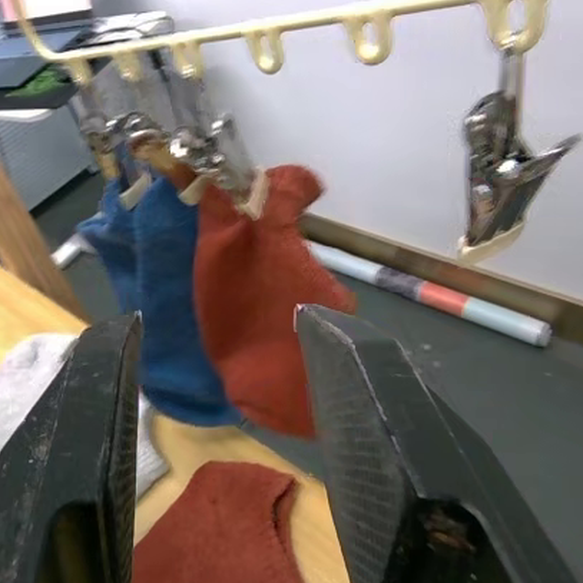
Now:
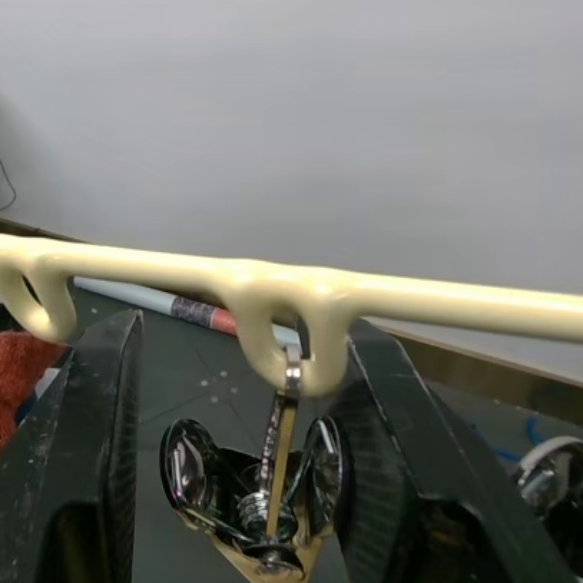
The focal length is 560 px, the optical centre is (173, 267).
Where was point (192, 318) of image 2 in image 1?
[398, 289]
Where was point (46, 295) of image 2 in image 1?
moved
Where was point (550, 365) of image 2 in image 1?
out of view
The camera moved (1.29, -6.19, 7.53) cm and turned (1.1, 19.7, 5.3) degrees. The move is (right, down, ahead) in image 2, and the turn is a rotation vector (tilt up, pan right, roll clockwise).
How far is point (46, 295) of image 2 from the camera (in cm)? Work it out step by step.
Same point in image 1: it moved, so can't triangulate
Depth by eye ≈ 8.9 cm
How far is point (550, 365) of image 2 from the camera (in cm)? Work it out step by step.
Same point in image 1: out of view, so can't triangulate
Depth by eye ≈ 92.3 cm
